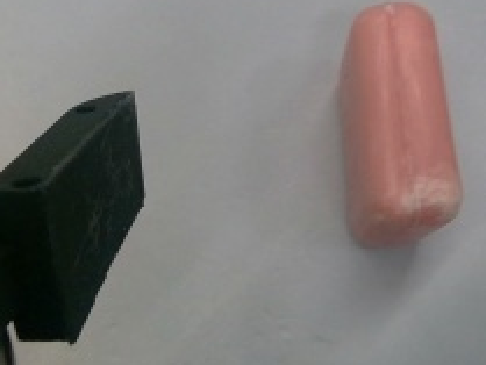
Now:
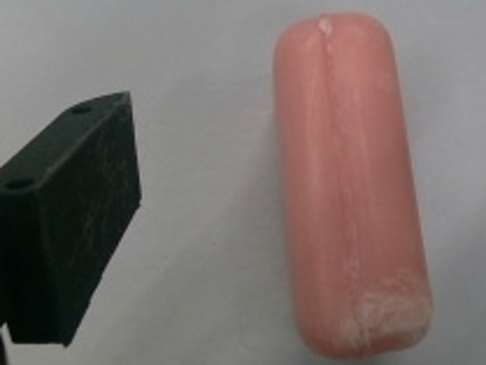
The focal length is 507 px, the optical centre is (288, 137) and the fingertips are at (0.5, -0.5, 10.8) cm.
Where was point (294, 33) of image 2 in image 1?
[367, 15]
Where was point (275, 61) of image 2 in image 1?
[352, 36]
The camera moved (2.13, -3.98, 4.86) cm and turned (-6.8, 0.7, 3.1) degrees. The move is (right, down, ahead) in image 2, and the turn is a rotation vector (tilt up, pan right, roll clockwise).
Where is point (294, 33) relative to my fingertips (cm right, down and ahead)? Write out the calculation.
In image 1: (367, 15)
Lens distortion: small
With the camera's turn undone = (367, 15) rotated by (6.8, -0.7, -3.1) degrees = (355, -55)
Shift in y = -55 - 33 = -88 px
Pixels from centre = -55 - 137 = -192 px
Depth = (focal length * move down - pixels from centre * move ahead) / shift = (507 * (-3.98) - (-192) * 4.86) / (-88) = (-2017.86 - (-933.12)) / (-88) = -1084.74 / (-88) = 12.3 cm
Right of the camera = (x - centre x) * depth / focal length = (294 - 288) * 12.3 / 507 = 0.1 cm
Down from the camera = (y - centre y) * depth / focal length = (33 - 137) * 12.3 / 507 = -2.5 cm
From the fingertips = (right, down, depth) - fingertips = (0.1, -2.5, 12.3) - (0.5, -0.5, 10.8) = (-0.4, -2.0, 1.5) cm
Would closing now pinch that exact spot? no
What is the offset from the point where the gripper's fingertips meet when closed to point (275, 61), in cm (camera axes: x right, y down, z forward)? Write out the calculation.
In image 1: (352, 36)
Lens distortion: small
With the camera's turn undone = (352, 36) rotated by (6.8, -0.7, -3.1) degrees = (340, -31)
Shift in y = -31 - 61 = -92 px
Pixels from centre = -31 - 137 = -168 px
Depth = (focal length * move down - pixels from centre * move ahead) / shift = (507 * (-3.98) - (-168) * 4.86) / (-92) = (-2017.86 - (-816.48)) / (-92) = -1201.38 / (-92) = 13.1 cm
Right of the camera = (x - centre x) * depth / focal length = (275 - 288) * 13.1 / 507 = -0.3 cm
Down from the camera = (y - centre y) * depth / focal length = (61 - 137) * 13.1 / 507 = -2.0 cm
From the fingertips = (right, down, depth) - fingertips = (-0.3, -2.0, 13.1) - (0.5, -0.5, 10.8) = (-0.8, -1.5, 2.3) cm
Would closing now pinch that exact spot? no
